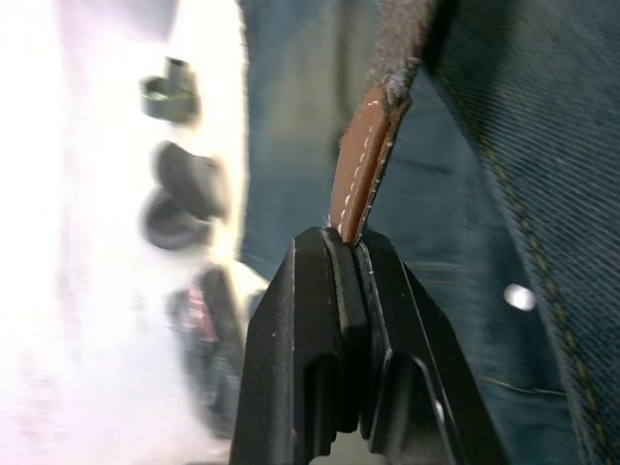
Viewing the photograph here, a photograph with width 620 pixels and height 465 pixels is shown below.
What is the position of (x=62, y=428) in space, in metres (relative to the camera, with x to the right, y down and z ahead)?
(-0.323, 0.259, 0.495)

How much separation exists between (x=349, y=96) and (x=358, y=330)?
0.674 ft

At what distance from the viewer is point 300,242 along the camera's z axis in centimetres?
7.7

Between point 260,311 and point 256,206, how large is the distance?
0.330 m

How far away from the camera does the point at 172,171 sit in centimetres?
52.3

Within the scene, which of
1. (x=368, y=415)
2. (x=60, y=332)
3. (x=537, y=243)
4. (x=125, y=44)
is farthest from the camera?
(x=125, y=44)

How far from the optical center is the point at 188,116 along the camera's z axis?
64.1 centimetres

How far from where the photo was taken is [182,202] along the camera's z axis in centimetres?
51.3

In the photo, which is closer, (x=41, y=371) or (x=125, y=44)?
(x=41, y=371)

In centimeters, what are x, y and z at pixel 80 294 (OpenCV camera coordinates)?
(-33.6, 9.3, 55.8)

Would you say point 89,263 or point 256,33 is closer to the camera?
point 256,33

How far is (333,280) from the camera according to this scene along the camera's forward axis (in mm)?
70

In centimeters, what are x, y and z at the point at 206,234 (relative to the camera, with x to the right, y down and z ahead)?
(-14.6, 0.5, 54.8)

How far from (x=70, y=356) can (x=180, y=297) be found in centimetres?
17.4

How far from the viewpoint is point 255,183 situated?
1.292 ft

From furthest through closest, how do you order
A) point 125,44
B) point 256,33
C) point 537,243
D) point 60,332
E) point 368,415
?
point 125,44 > point 60,332 > point 256,33 > point 537,243 > point 368,415

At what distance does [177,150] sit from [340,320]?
53.0 centimetres

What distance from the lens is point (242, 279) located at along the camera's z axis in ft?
1.416

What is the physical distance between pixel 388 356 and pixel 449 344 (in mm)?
10

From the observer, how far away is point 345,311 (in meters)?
0.065

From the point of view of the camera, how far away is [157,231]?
60.8cm

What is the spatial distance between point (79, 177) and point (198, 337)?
1.126ft

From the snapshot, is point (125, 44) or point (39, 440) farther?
point (125, 44)
